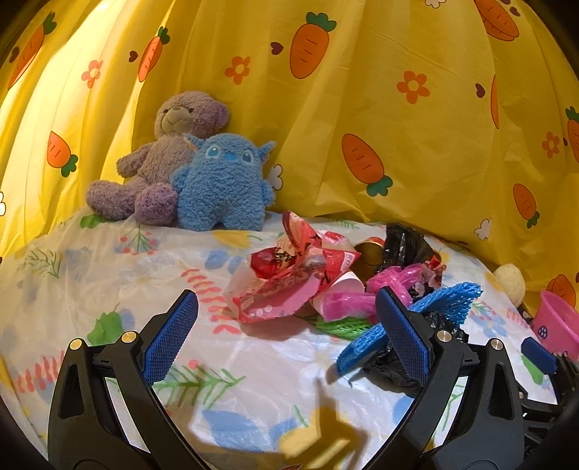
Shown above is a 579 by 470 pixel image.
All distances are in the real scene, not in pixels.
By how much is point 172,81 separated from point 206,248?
19.40 inches

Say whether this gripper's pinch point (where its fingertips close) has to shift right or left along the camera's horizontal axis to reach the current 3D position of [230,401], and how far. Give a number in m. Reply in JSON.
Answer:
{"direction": "left", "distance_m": 0.045}

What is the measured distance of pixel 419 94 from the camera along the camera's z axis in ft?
1.153

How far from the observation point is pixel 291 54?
0.353m

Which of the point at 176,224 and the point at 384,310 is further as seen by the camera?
the point at 176,224

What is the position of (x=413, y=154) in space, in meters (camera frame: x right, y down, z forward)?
(0.282, -0.167, 0.410)

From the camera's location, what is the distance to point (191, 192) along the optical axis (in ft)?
1.161

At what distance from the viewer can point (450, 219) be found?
0.414 m

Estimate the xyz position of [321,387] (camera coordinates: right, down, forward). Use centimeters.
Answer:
(3.2, 14.2, 16.2)

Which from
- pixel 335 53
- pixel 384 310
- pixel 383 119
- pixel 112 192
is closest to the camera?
pixel 384 310

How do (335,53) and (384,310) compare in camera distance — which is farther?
(335,53)

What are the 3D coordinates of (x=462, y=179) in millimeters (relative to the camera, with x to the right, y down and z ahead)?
(378, -110, 352)

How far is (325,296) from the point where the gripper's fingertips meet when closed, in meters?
0.081

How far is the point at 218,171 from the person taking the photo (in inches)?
14.31

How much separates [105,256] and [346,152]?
1.652 ft

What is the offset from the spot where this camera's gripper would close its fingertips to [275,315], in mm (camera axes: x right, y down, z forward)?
(-10, 41, 57)

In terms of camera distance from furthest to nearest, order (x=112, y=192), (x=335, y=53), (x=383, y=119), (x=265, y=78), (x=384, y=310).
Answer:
(x=383, y=119) → (x=265, y=78) → (x=112, y=192) → (x=335, y=53) → (x=384, y=310)

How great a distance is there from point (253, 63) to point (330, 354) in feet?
1.829

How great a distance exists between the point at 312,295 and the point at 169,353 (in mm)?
130

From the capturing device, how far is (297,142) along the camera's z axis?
0.397 m

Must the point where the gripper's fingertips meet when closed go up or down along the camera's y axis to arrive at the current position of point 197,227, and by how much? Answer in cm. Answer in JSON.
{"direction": "up", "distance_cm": 3.9}

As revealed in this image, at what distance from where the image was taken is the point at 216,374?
15.6cm

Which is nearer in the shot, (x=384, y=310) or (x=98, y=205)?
(x=384, y=310)

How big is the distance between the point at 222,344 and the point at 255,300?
58 millimetres

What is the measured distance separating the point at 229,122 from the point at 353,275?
493 mm

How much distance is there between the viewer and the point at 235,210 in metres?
0.385

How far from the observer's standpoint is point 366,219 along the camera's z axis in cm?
51.5
